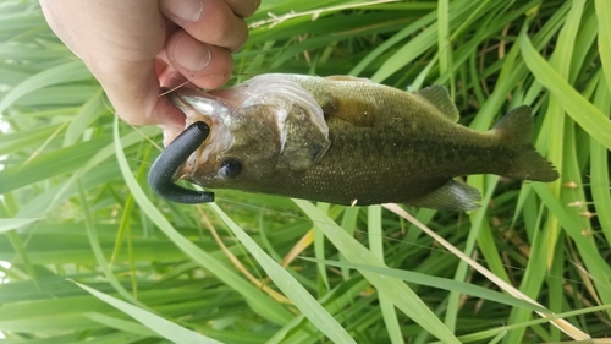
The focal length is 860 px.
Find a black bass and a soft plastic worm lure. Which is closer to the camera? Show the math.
Black bass: pixel (348, 141), depth ≈ 44.7 cm
Soft plastic worm lure: pixel (175, 162), depth ≈ 38.5 cm
Compare the depths: 38.5 < 44.7
Closer to the camera: soft plastic worm lure
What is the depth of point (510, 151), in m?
0.490
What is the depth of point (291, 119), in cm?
43.2
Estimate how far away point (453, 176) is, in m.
0.488
